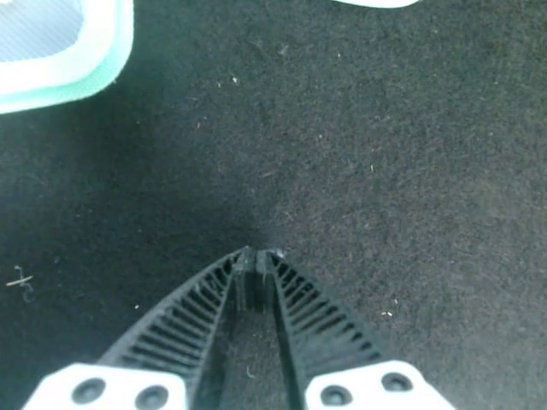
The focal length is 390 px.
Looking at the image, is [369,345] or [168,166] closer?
[369,345]

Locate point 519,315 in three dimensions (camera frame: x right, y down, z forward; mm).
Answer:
(99, 47, 156)

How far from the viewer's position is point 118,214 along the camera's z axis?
0.515 ft

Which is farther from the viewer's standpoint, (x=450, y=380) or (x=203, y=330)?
(x=450, y=380)

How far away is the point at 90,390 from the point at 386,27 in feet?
0.542

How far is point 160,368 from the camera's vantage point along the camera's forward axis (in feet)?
0.276

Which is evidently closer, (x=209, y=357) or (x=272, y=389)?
(x=209, y=357)

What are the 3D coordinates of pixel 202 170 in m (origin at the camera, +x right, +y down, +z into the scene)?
(-0.028, -0.012, 0.160)

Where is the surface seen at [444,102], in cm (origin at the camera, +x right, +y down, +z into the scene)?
(7.2, -4.1, 16.4)

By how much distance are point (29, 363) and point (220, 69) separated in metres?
0.140

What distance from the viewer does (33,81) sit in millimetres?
150

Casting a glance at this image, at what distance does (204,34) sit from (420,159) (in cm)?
10.5

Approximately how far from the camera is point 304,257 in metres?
0.158

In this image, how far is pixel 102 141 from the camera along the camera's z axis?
0.525 feet

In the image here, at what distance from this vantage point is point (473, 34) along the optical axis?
0.542ft

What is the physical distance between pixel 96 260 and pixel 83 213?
0.065ft

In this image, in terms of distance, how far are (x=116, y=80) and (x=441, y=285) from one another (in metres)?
0.158

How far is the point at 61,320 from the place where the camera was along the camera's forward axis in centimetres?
15.3

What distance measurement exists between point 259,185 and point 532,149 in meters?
0.114

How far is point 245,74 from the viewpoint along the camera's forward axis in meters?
0.164

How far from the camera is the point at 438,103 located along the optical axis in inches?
6.44
